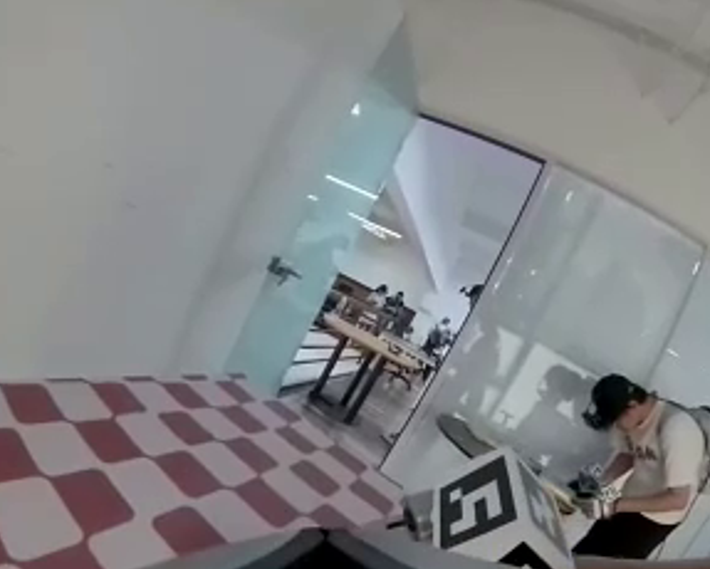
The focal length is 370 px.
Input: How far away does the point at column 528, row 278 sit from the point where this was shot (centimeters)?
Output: 223.6
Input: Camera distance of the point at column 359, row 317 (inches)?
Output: 130.1
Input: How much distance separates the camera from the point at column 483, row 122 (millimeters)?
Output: 2356
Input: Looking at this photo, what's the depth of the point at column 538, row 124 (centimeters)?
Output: 225.1
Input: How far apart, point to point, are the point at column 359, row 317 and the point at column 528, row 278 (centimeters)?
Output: 152.2
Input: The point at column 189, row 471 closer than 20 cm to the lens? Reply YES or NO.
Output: NO.
